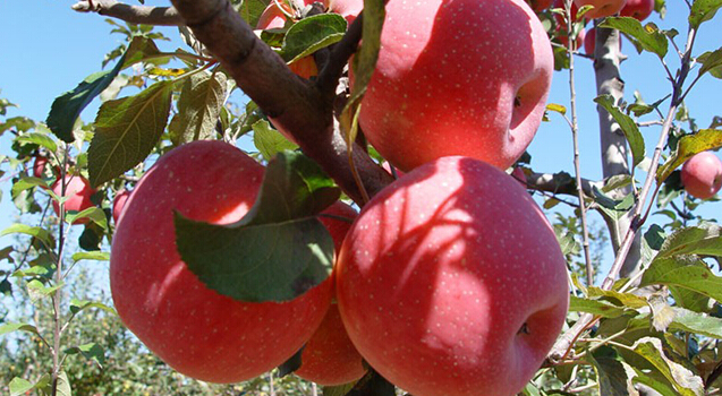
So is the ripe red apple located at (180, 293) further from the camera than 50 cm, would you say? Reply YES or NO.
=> NO
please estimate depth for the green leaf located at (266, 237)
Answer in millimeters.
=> roughly 307 mm
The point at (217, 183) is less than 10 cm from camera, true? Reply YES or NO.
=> NO
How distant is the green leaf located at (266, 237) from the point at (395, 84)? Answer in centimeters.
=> roughly 8.4 cm
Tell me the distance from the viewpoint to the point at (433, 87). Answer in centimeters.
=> roughly 35.0 cm
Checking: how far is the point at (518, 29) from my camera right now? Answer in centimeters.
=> roughly 36.3 cm
